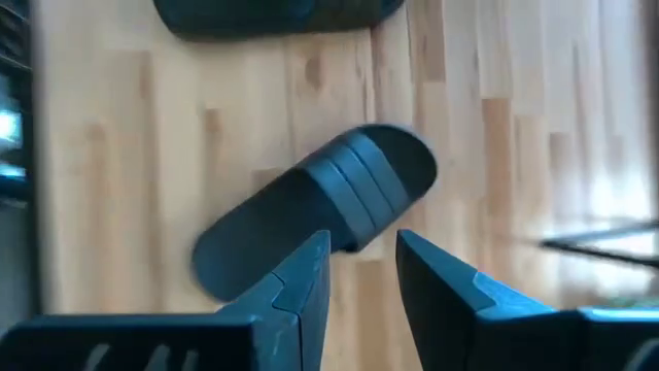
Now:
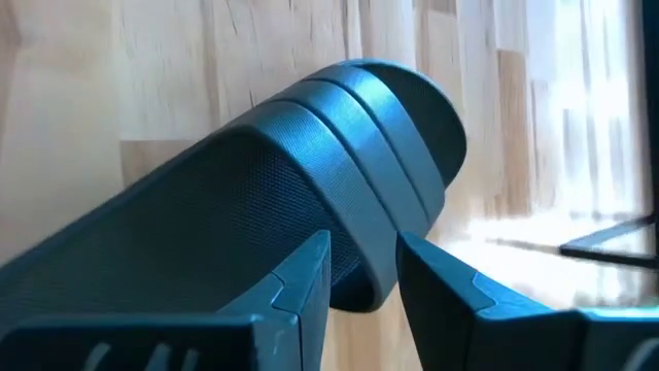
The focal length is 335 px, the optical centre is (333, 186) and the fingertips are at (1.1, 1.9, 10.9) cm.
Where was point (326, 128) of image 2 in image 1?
[337, 167]
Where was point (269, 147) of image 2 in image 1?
[310, 180]
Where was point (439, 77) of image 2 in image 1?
[429, 125]
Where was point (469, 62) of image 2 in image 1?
[455, 111]
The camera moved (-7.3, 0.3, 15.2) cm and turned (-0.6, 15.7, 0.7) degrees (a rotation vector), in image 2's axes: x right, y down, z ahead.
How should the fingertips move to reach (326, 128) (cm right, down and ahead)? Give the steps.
Same point in image 1: (337, 167)
Lens distortion: small
Corrected for the turn = (337, 167) rotated by (0.6, -15.7, -0.7) degrees = (243, 163)
Disparity in x = 243 - 326 = -83 px
Pixels from centre = 243 - 333 = -90 px
Depth = (focal length × move right - pixels from centre × move ahead) / disparity = (335 × (-7.3) - (-90) × 15.2) / (-83) = (-2445.5 - (-1368)) / (-83) = -1077.5 / (-83) = 13.0 cm
Right of the camera = (x - centre x) × depth / focal length = (326 - 333) × 13.0 / 335 = -0.3 cm
Down from the camera = (y - centre y) × depth / focal length = (128 - 186) × 13.0 / 335 = -2.3 cm
From the fingertips = (right, down, depth) - fingertips = (-0.3, -2.3, 13.0) - (1.1, 1.9, 10.9) = (-1.4, -4.2, 2.1) cm
Between the fingers? no
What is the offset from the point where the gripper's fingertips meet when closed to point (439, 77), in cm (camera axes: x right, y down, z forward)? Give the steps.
Same point in image 1: (429, 125)
Lens distortion: small
Corrected for the turn = (429, 125) rotated by (0.6, -15.7, -0.7) degrees = (334, 123)
Disparity in x = 334 - 439 = -105 px
Pixels from centre = 334 - 333 = 1 px
Depth = (focal length × move right - pixels from centre × move ahead) / disparity = (335 × (-7.3) - 1 × 15.2) / (-105) = (-2445.5 - 15.2) / (-105) = -2460.7 / (-105) = 23.4 cm
Right of the camera = (x - centre x) × depth / focal length = (439 - 333) × 23.4 / 335 = 7.4 cm
Down from the camera = (y - centre y) × depth / focal length = (77 - 186) × 23.4 / 335 = -7.6 cm
From the fingertips = (right, down, depth) - fingertips = (7.4, -7.6, 23.4) - (1.1, 1.9, 10.9) = (6.3, -9.5, 12.5) cm
Between the fingers? no
